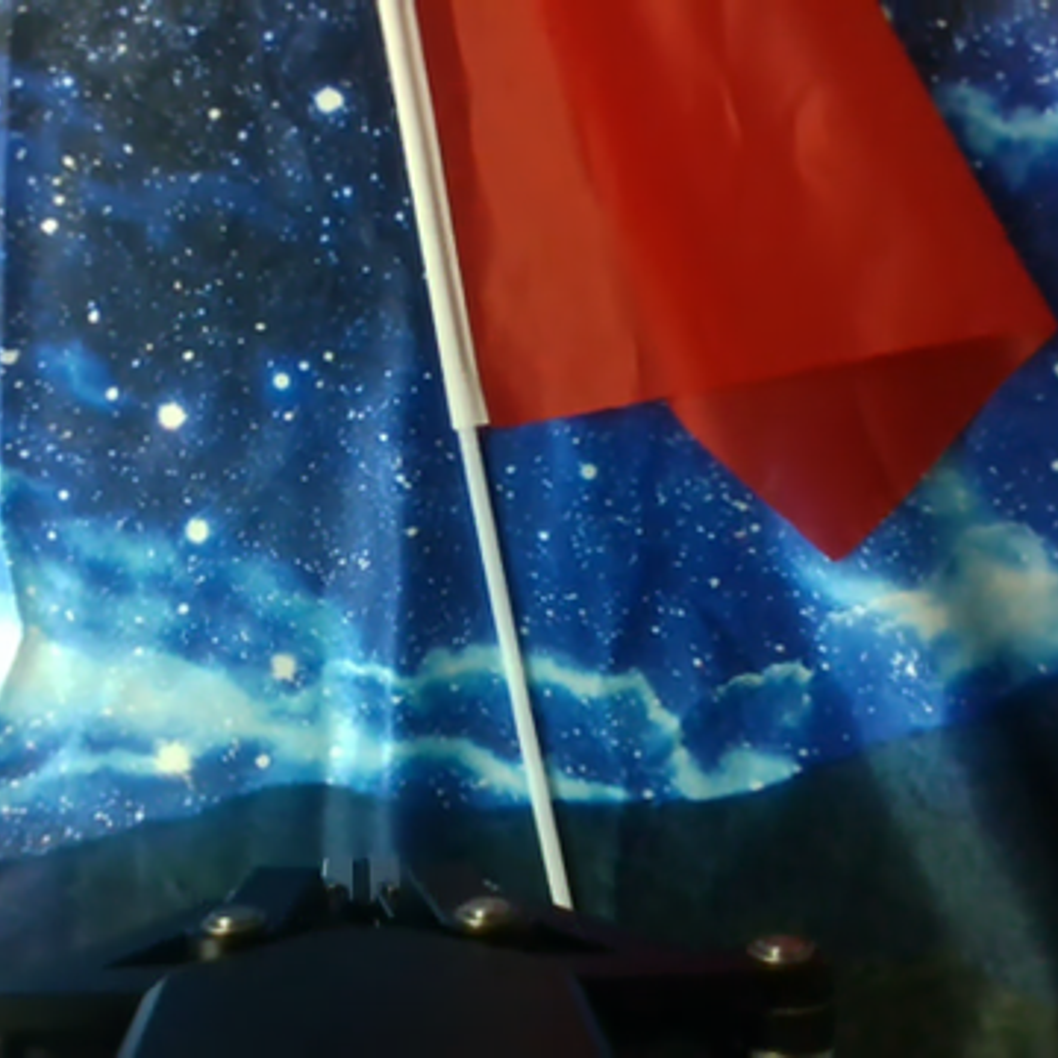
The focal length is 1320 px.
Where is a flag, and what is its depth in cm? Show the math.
Location: (739, 260)
Opposite edges: (459, 279), (1030, 279)
Apparent size = 1030 − 459 = 571 px
True size ≈ 16.9 cm
Depth = focal length × true size ÷ apparent size = 1320 × 16.9 ÷ 571 = 39.1 cm
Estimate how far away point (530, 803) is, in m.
0.42
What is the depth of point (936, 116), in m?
0.39
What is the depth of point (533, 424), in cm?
41.8
